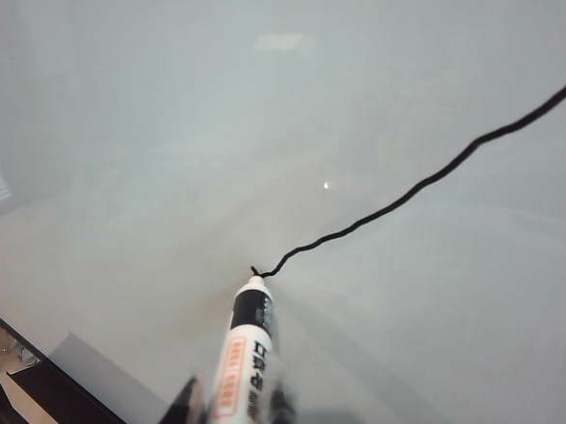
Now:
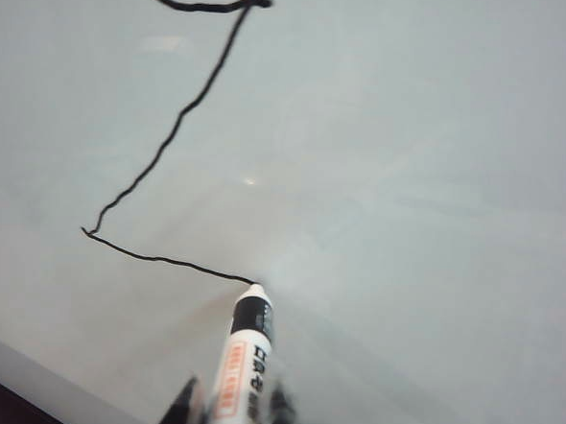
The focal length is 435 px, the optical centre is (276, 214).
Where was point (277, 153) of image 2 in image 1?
out of view
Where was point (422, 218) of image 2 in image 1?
out of view
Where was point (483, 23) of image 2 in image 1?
out of view
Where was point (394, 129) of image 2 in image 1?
out of view
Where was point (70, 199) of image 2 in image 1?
[239, 232]
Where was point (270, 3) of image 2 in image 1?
out of view
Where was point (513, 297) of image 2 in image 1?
out of view
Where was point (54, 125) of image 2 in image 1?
[238, 143]
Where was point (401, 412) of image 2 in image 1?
out of view
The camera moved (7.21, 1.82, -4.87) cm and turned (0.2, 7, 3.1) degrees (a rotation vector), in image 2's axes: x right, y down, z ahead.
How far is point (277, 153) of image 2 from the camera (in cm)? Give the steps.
Match in image 1: out of view, so can't triangulate
Estimated depth ≈ 15.8 cm
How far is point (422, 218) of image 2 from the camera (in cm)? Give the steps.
Match in image 1: out of view, so can't triangulate
Estimated depth ≈ 14.1 cm
